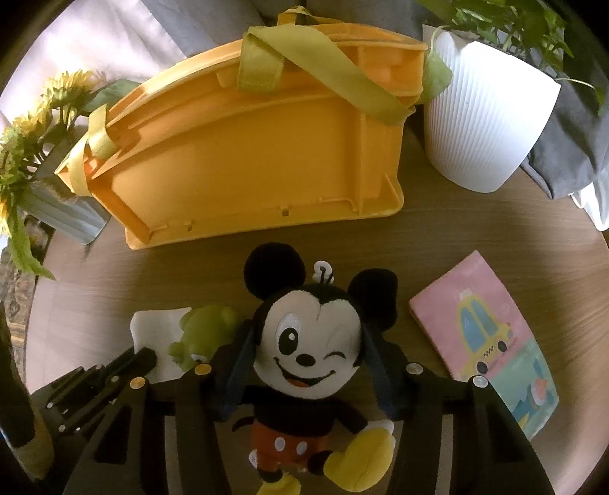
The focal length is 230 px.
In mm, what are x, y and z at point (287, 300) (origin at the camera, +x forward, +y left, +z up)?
(108, 9, -18)

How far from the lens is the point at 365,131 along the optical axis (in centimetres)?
11.7

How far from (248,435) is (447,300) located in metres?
0.166

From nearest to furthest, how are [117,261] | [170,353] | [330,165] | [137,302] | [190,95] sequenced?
[190,95]
[170,353]
[330,165]
[137,302]
[117,261]

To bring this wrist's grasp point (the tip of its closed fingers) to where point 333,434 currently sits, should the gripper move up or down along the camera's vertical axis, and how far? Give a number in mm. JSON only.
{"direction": "down", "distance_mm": 75}

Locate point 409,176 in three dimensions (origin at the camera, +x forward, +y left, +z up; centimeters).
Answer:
(20.9, -10.3, 8.4)

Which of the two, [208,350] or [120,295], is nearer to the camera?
[208,350]

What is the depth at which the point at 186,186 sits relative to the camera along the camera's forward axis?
15.8 cm

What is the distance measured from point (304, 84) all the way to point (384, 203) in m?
0.115

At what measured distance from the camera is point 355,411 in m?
0.109

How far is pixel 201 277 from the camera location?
0.616ft

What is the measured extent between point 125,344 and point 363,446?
222 millimetres

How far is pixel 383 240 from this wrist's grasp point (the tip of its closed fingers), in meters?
0.094

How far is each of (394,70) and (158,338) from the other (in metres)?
0.243

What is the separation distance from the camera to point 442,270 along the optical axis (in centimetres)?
16.0

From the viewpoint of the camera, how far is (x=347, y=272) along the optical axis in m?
0.171

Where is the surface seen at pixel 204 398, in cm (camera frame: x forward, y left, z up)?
(6.3, 3.4, -4.6)

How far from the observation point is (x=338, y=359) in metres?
0.100

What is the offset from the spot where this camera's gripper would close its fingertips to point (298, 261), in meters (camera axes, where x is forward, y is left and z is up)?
(0.001, 0.006, 0.036)

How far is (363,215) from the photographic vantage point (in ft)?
0.578

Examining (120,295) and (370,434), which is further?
(120,295)

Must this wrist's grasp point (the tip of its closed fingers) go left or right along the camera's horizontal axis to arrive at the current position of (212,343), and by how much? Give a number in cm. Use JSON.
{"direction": "left", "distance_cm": 5.9}

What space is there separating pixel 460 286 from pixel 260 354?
5.50 inches

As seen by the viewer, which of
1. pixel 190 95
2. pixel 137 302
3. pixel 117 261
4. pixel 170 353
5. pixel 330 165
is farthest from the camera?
pixel 117 261

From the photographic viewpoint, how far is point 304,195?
178 mm

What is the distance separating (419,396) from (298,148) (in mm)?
144
